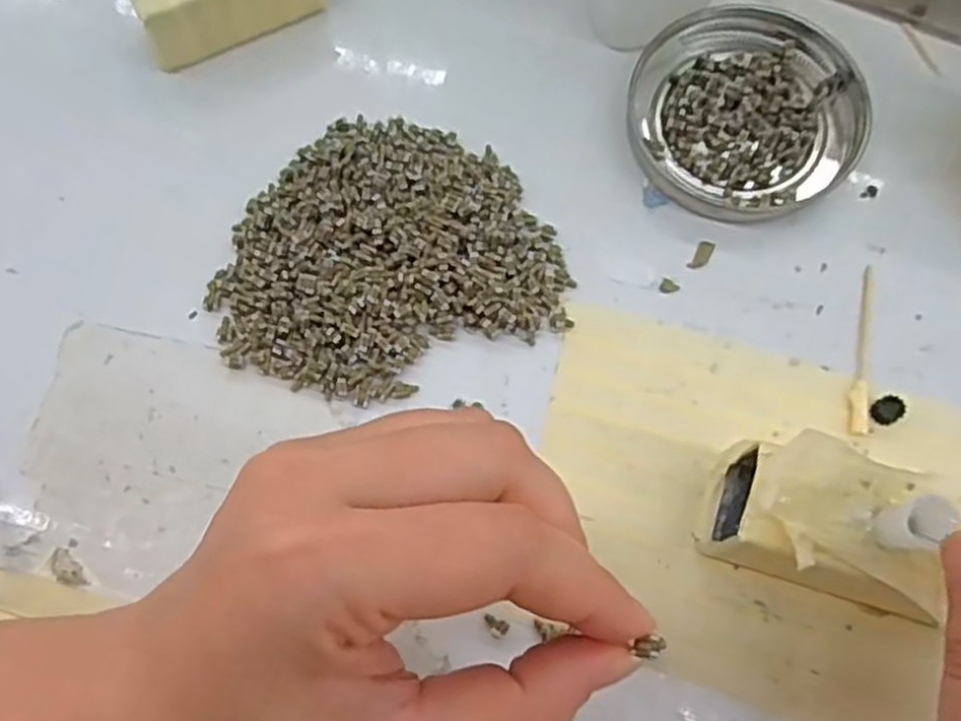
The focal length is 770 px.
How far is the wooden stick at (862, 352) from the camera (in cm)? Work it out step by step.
Edges: (865, 267), (858, 438)
Physical size ≈ 5.6 cm
Size in pixels = sqrt((865 - 858)^2 + (438 - 267)^2) = 171 px
Depth = focal length * physical size / size in pixels = 770 * 5.6 / 171 = 25.2 cm
